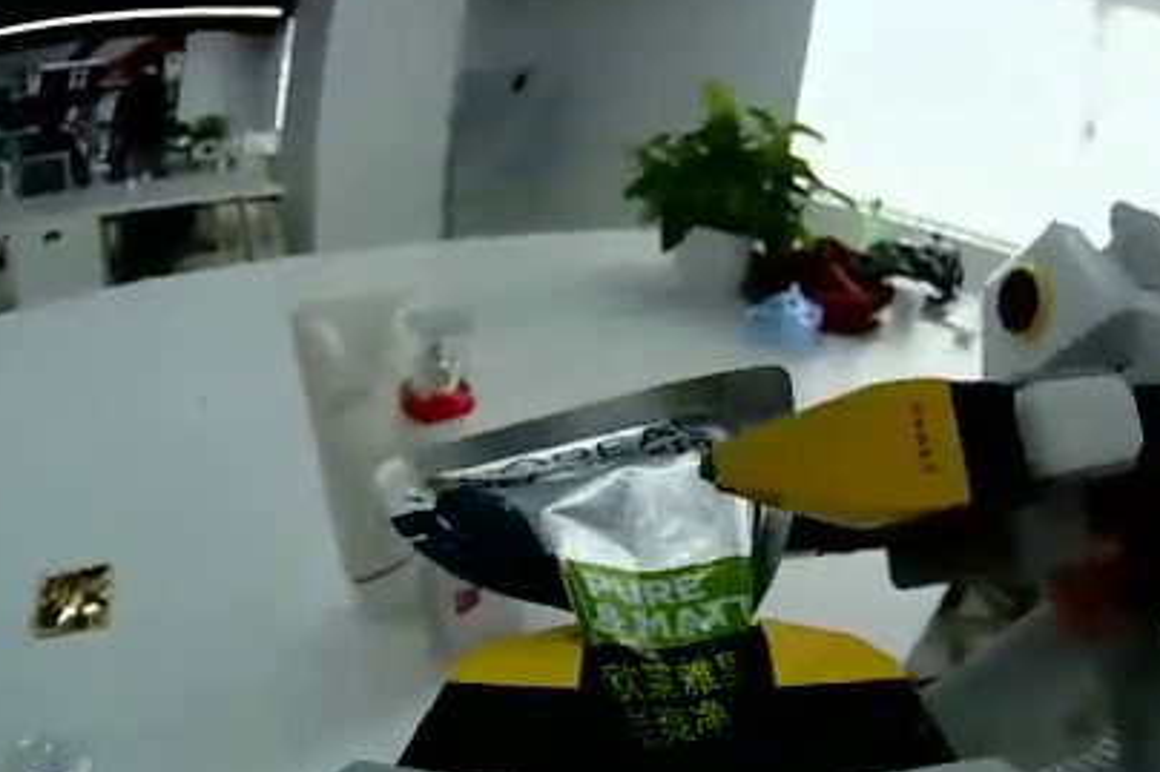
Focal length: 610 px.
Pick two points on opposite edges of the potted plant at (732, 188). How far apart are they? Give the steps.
Actual size ≈ 28.2 cm
Edge pixels: (681, 132), (787, 248)
Size in pixels = √((787 - 681)² + (248 - 132)²) = 157 px
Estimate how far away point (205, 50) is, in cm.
358.7
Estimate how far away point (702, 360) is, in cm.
78.4
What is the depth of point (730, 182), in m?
0.93
